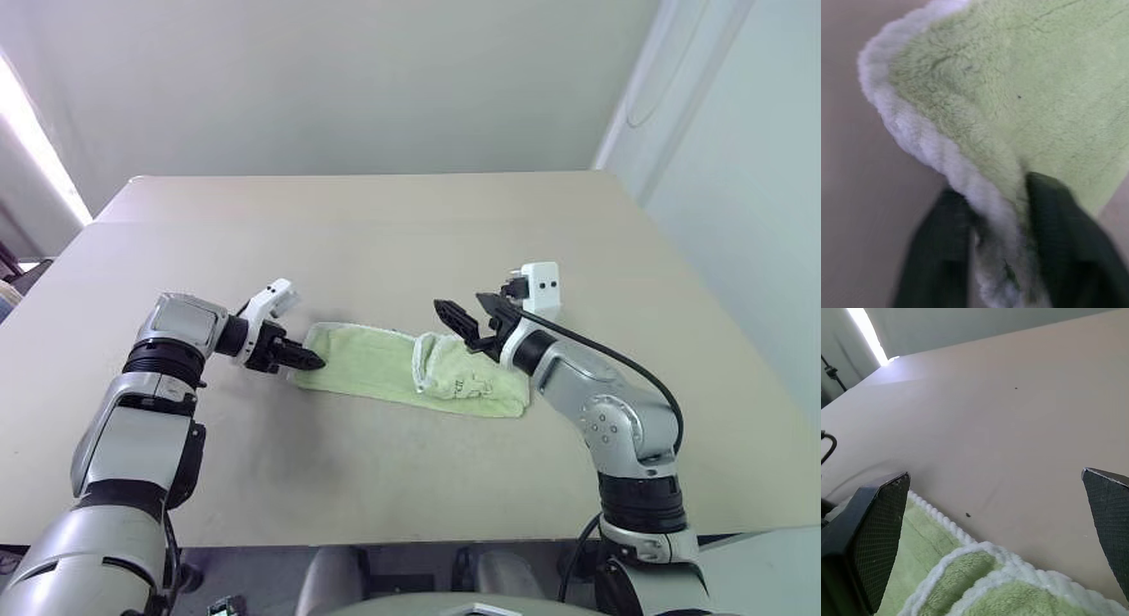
Operator: Where along the depth axis is the spot at x=901, y=510, counting from the camera? Use centimeters. Digits only.
Robot: 9.1
Operator: please estimate depth for the spot at x=822, y=546
Use centimeters. Digits only.
Robot: 5.6
Operator: For the spot at x=1003, y=473 and the spot at x=967, y=538, which is farther from the camera?
Robot: spot at x=1003, y=473
Operator: I want to know how far the spot at x=927, y=482 is from the camera. Use centimeters. Digits only.
Robot: 26.4
